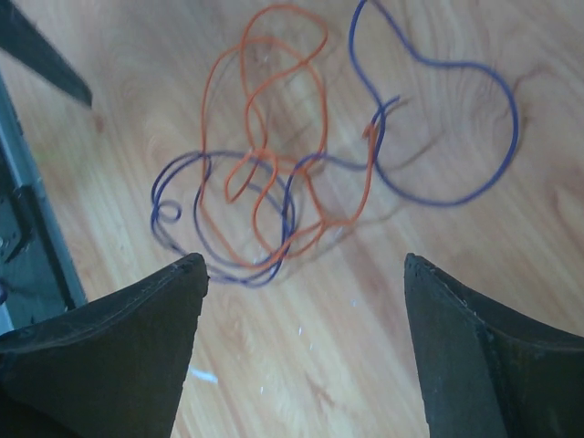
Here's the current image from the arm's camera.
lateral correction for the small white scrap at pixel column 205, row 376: left
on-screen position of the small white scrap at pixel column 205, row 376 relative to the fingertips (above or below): below
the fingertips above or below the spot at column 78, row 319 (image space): above
